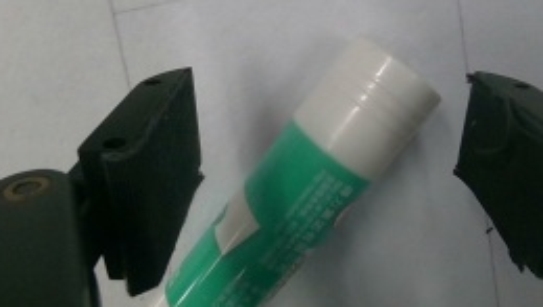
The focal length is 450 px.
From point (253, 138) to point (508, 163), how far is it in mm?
67

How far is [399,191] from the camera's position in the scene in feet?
0.410

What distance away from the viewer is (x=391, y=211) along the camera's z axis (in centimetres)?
12.7

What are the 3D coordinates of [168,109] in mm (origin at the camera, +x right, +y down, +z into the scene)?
(-20, -9, 91)

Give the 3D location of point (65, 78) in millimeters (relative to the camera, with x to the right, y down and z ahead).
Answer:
(-60, -22, 136)

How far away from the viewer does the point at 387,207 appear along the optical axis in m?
0.126

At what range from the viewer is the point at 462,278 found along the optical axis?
126 mm

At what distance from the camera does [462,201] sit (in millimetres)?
123

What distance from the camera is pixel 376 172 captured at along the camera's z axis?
0.107m

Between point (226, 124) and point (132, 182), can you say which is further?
point (226, 124)

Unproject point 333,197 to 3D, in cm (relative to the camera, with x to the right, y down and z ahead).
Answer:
(1.4, 1.0, 10.5)

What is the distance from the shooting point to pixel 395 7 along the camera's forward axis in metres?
0.117

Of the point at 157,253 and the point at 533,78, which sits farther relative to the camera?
the point at 533,78

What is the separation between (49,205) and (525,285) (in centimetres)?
12.1

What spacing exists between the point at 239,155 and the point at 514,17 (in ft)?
0.270

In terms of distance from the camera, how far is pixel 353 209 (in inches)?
5.04

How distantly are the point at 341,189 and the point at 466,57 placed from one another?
0.050m

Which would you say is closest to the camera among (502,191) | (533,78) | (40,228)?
(40,228)

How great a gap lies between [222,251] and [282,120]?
0.040m

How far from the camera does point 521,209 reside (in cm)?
8.4

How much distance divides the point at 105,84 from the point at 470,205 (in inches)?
4.31

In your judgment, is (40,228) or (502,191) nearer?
(40,228)

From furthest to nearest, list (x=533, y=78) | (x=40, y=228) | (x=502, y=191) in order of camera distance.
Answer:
(x=533, y=78) → (x=502, y=191) → (x=40, y=228)
